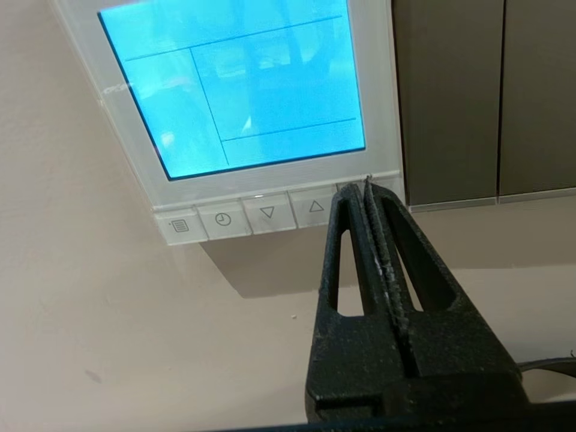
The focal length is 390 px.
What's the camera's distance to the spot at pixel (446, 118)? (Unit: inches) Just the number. 4.2
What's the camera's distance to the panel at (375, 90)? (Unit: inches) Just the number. 4.1
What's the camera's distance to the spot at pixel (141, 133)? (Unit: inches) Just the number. 4.6
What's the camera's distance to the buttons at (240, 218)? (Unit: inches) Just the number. 5.1
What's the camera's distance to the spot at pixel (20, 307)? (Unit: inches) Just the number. 7.4
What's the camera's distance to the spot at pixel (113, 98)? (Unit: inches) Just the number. 4.4
